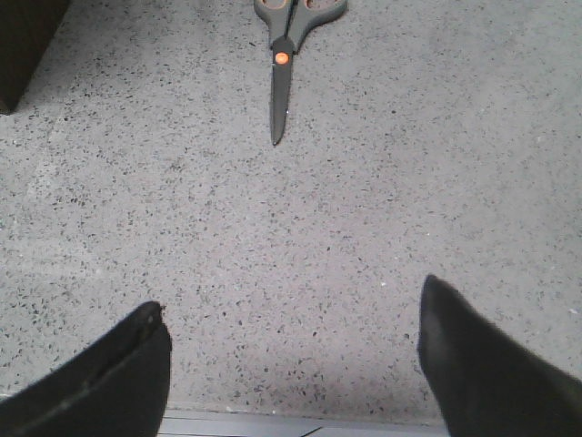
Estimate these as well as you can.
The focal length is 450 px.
Where along the depth axis is the spot at (528, 47), counting from the camera? Measure in millimeters. 404 mm.
Estimate, in the real 3D scene, the distance from the spot at (528, 47) to the spot at (151, 19). Measure in millimeters. 327 mm.
Distance, the spot at (129, 81) to the spot at (14, 330)? Measure in millimeters. 182 mm.
depth of the spot at (519, 277)
Measure in millimeters. 282 mm.
I need to know which is nearer the camera, the spot at (505, 349) or the spot at (129, 81). The spot at (505, 349).
Check whether the distance from the camera to the spot at (107, 319) exceeds 400 mm. No.
